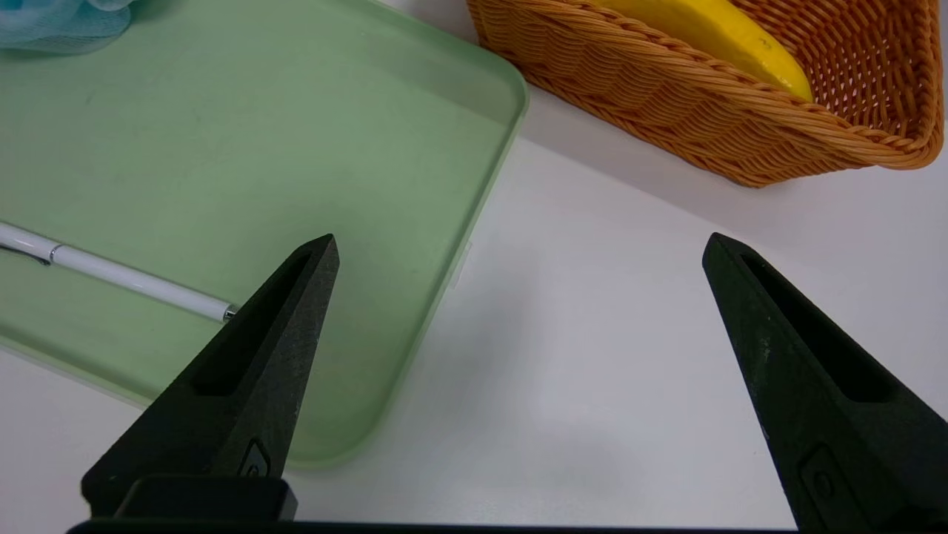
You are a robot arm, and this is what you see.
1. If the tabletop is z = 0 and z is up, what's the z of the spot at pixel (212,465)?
16.6cm
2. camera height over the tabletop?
23.8cm
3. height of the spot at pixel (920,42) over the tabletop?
8.4cm
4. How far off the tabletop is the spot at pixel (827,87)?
3.6cm
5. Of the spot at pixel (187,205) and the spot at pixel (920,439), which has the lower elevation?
The spot at pixel (187,205)
